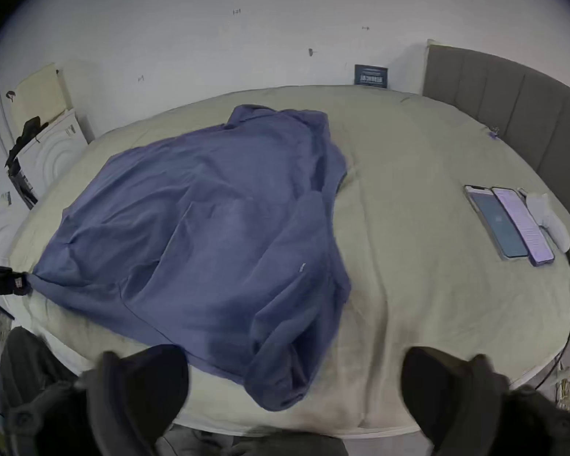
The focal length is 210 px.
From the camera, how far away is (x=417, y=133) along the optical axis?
0.37 meters

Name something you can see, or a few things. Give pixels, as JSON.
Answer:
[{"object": "grey padded headboard", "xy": [556, 138]}]

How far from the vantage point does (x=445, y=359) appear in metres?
0.07

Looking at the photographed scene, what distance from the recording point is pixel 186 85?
91.9cm

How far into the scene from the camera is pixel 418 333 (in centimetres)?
13.2

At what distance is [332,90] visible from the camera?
700mm

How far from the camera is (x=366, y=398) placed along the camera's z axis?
0.351 feet

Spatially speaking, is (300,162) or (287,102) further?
(287,102)

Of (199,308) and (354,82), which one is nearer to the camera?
(199,308)

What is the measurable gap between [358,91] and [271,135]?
23.80 inches

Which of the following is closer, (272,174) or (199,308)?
(199,308)

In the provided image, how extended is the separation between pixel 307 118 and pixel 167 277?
14.15 inches

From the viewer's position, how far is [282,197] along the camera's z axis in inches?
9.85

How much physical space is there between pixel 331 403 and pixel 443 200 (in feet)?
0.91

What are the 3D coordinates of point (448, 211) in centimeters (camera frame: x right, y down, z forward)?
(21.4, -2.8, 21.9)

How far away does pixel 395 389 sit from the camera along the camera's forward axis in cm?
10.6

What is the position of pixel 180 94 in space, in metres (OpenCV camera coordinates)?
(-0.605, -0.774, 0.953)

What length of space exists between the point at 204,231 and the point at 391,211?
0.708 feet
